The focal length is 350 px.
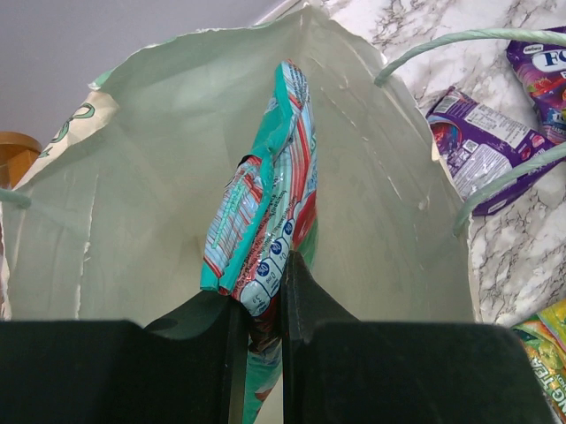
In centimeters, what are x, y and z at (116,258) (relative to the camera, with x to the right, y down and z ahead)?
(-10.1, 2.5, 20.4)

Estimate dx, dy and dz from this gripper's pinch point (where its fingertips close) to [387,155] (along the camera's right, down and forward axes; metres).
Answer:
(0.059, -0.050, 0.028)

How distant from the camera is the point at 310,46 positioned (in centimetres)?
18.0

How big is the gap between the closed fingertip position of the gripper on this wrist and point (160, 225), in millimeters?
134

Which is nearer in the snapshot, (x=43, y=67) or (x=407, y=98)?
(x=407, y=98)

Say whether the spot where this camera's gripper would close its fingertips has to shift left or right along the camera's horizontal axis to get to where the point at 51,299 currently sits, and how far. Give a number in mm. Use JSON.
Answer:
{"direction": "left", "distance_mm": 98}

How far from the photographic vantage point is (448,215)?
130 mm

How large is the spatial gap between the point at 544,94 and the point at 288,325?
0.459 meters

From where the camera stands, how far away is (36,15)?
299mm

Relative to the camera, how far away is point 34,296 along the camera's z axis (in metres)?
0.144

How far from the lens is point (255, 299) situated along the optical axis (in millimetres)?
97

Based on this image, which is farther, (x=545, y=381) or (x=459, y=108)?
(x=459, y=108)

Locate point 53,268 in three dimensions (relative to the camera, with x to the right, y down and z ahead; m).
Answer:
(-0.106, 0.023, 0.156)

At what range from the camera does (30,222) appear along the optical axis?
5.65 inches

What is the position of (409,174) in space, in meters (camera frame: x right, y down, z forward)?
(0.057, -0.020, 0.162)

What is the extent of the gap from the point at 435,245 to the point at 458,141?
258mm

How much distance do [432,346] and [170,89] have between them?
184mm

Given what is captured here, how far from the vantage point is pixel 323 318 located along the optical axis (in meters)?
0.078

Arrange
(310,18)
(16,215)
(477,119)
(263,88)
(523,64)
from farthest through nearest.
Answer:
(523,64) → (477,119) → (263,88) → (310,18) → (16,215)

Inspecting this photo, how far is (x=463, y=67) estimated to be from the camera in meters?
0.434

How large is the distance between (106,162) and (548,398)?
19.6 centimetres

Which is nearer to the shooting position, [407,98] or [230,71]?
[407,98]

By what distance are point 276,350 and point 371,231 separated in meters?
0.127

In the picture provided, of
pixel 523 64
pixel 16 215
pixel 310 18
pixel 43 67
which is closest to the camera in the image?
pixel 16 215

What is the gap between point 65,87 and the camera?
361 mm

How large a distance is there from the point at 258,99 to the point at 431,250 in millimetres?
128

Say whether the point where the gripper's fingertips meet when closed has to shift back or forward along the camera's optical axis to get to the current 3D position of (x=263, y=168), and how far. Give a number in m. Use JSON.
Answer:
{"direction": "back", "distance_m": 0.031}
